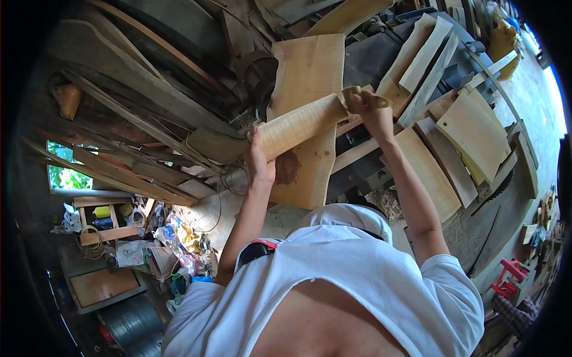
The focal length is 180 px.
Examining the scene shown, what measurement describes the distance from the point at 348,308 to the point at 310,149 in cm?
41.4

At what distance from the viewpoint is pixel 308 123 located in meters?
0.427

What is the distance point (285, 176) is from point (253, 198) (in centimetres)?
17.5

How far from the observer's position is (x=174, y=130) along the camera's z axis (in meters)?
1.374

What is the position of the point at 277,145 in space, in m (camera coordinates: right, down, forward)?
(-0.031, -0.077, 0.402)

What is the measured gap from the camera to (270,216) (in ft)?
4.723

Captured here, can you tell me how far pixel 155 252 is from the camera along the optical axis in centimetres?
161.3

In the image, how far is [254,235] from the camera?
1.185 ft

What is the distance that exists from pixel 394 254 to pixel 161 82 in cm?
120.1

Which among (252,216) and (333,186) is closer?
(252,216)

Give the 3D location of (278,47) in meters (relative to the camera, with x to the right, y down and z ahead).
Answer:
(-0.051, -0.514, 0.571)

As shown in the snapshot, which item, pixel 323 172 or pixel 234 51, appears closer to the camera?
pixel 323 172

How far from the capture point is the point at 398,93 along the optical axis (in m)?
0.423

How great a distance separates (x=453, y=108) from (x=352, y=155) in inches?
13.58

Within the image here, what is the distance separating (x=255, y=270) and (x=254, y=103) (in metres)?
0.865

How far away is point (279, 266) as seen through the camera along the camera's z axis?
0.645 feet

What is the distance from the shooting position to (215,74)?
126.8 cm

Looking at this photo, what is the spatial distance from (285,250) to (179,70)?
1.415 meters

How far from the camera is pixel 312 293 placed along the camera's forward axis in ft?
0.582

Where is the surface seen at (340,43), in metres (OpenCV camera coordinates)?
(0.172, -0.475, 0.490)

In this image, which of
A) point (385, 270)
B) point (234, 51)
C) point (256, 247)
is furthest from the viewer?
point (234, 51)

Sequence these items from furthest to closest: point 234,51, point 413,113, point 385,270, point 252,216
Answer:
point 234,51 → point 413,113 → point 252,216 → point 385,270

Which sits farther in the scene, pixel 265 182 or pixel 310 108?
pixel 310 108
